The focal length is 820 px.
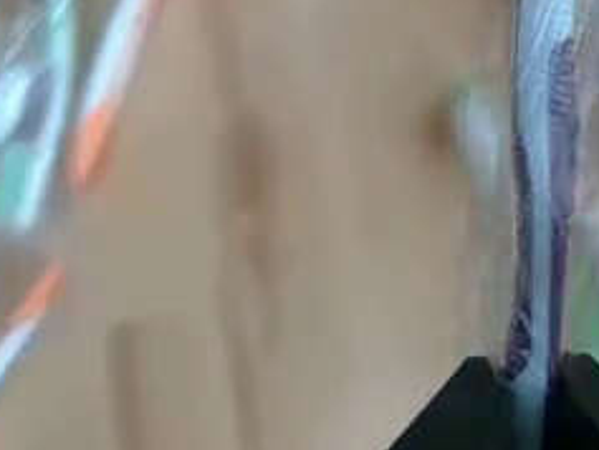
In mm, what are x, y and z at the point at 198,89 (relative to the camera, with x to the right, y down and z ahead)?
(-34, -48, 310)

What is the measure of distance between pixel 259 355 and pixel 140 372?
0.042 m

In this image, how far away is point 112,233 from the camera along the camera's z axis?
0.306 m

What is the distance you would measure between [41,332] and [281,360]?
0.087 meters

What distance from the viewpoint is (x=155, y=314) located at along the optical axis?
0.294 meters

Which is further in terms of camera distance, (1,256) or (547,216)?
(1,256)

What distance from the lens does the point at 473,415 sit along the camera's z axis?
0.083 metres

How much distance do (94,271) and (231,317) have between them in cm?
5.3

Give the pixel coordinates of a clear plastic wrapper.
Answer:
(537, 190)

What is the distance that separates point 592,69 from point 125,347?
0.184 m

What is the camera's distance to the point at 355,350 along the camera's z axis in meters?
0.271

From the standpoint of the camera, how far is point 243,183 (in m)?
0.296

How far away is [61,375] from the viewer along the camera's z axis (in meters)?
0.299

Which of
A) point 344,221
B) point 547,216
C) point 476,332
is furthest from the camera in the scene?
point 344,221

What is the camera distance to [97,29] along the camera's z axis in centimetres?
32.1

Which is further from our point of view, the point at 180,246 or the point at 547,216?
the point at 180,246

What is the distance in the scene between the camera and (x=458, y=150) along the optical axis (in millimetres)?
276

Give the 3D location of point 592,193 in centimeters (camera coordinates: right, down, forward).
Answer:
(9.4, -1.0, 25.4)
